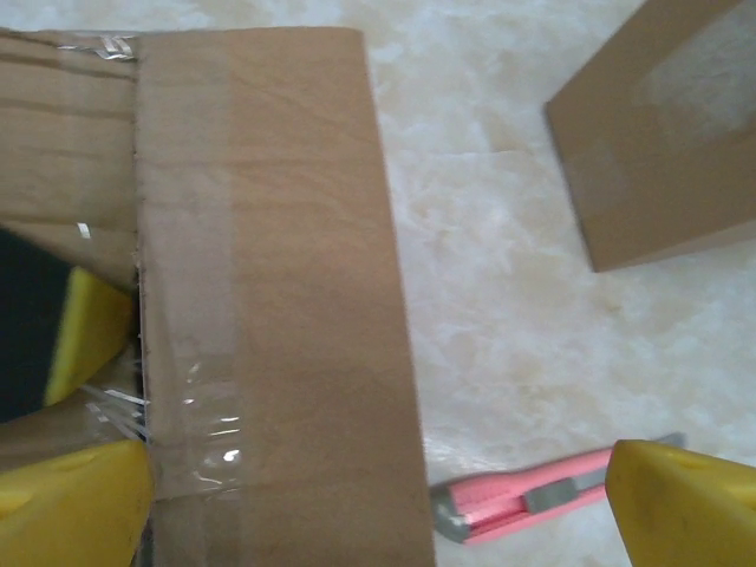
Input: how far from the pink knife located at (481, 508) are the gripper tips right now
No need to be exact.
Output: ~0.22 metres.
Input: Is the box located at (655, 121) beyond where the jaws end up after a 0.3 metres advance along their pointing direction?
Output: Nope.
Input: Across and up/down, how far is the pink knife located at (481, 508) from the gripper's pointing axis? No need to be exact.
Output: Right: 0.06 metres, then down: 0.17 metres.
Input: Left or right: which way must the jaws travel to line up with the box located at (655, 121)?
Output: Right.
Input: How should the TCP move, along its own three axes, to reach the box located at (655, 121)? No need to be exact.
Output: Right: 0.15 metres, then up: 0.05 metres, then forward: 0.20 metres.
